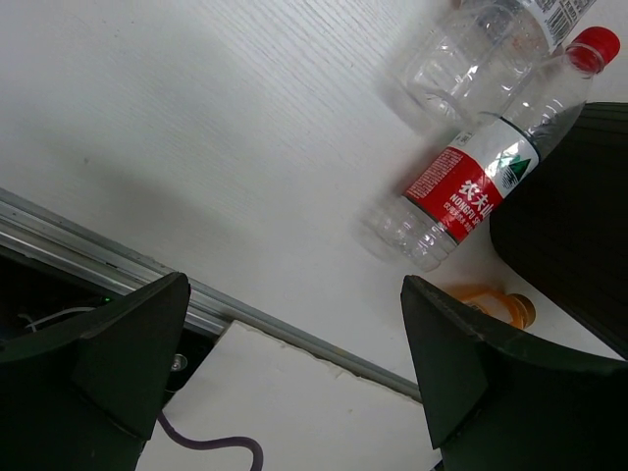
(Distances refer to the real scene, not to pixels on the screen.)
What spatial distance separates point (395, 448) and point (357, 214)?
351 millimetres

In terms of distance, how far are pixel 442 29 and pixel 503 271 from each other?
261 millimetres

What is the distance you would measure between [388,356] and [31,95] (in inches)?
15.59

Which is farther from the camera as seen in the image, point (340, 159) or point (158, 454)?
point (158, 454)

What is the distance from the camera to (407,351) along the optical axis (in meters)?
0.438

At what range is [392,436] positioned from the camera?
493mm

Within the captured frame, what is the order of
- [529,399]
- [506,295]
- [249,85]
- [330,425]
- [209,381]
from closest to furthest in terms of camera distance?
[529,399]
[249,85]
[209,381]
[506,295]
[330,425]

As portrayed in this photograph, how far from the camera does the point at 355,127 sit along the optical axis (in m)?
0.306

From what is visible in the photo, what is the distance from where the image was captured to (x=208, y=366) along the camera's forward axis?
1.193 ft

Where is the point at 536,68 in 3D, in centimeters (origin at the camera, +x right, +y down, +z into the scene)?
(15.9, -11.8, 26.3)

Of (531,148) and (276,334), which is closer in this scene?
(531,148)

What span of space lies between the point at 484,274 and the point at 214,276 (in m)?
0.285

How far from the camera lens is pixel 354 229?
1.140 feet

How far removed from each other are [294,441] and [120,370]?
40.4cm

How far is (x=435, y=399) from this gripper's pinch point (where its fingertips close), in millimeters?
65

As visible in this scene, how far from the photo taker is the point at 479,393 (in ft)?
0.271

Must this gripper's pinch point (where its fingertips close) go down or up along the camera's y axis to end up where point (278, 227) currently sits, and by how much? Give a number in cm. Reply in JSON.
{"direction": "up", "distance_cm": 2.7}

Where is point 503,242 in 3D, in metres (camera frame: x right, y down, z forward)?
(0.192, 0.004, 0.374)

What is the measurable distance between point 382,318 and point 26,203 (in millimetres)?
327

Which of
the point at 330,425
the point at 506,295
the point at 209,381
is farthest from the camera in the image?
the point at 330,425

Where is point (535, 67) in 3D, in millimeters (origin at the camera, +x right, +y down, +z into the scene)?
(157, -118, 261)

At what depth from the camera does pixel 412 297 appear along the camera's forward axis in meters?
0.134

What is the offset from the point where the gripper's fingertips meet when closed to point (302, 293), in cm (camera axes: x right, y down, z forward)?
(0.2, 3.5, 21.4)

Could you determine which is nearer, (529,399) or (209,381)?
(529,399)

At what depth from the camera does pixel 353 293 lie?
0.380 meters

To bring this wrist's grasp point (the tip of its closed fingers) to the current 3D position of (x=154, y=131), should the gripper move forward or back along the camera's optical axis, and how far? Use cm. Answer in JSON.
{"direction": "forward", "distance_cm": 11.9}

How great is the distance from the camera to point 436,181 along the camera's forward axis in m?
0.302
